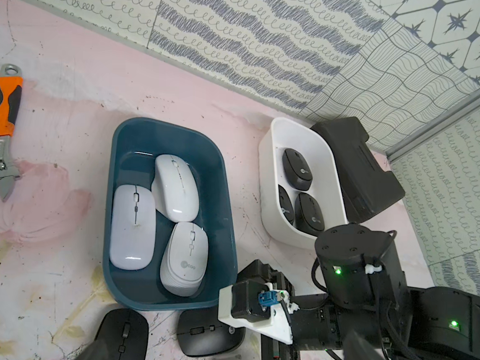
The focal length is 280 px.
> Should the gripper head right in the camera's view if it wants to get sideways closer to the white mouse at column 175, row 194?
no
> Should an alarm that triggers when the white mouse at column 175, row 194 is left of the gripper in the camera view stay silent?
no
